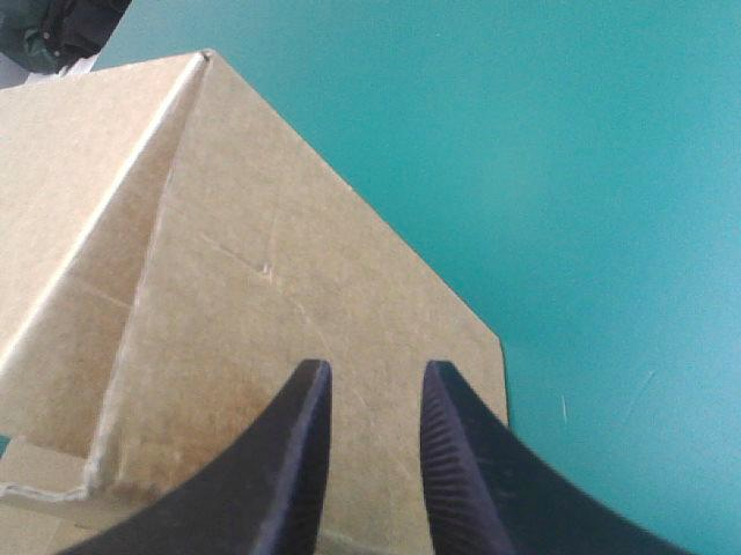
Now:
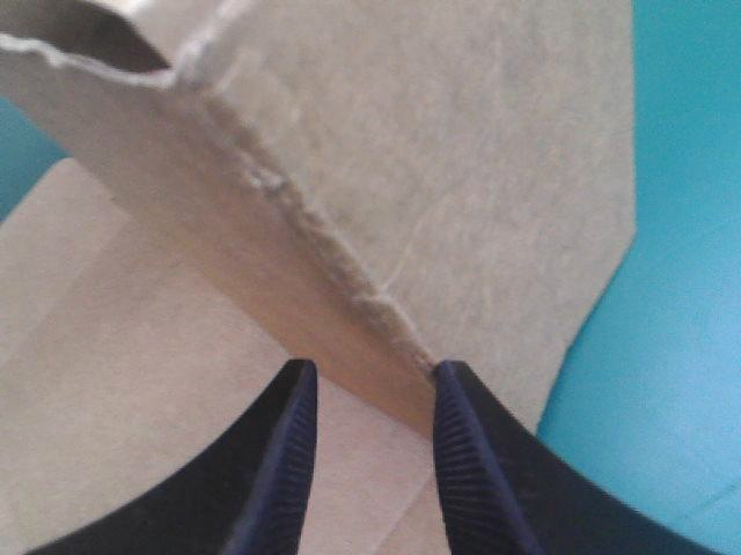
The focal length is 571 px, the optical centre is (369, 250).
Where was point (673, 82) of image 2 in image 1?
[494, 204]
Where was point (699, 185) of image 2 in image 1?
[528, 288]
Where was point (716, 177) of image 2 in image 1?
[538, 278]
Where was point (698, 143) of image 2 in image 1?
[521, 252]
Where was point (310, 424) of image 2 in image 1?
on the gripper
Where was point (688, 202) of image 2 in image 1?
[523, 304]
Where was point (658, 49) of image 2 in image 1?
[479, 178]
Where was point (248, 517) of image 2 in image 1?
on the gripper
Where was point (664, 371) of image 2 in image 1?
hidden
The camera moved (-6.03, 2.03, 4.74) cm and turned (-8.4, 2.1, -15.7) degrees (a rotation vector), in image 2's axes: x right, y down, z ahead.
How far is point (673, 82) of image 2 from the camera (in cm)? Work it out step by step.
Same point in image 1: (494, 204)
Lens distortion: small
Without the rotation = (494, 204) rotated by (8.4, -2.1, 15.7) degrees = (494, 153)
Shift in x = 494 - 673 = -179 px
Pixels from centre = 494 - 369 = 125 px
Depth = (focal length · move right - pixels from centre · move ahead) / shift = (571 · (-6.03) - 125 · 4.74) / (-179) = (-3443.13 - 592.5) / (-179) = -4035.63 / (-179) = 22.5 cm
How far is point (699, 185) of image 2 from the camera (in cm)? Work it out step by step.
Same point in image 1: (528, 288)
Lens distortion: small
Without the rotation = (528, 288) rotated by (8.4, -2.1, 15.7) degrees = (501, 244)
Shift in x = 501 - 699 = -198 px
Pixels from centre = 501 - 369 = 132 px
Depth = (focal length · move right - pixels from centre · move ahead) / shift = (571 · (-6.03) - 132 · 4.74) / (-198) = (-3443.13 - 625.68) / (-198) = -4068.81 / (-198) = 20.5 cm
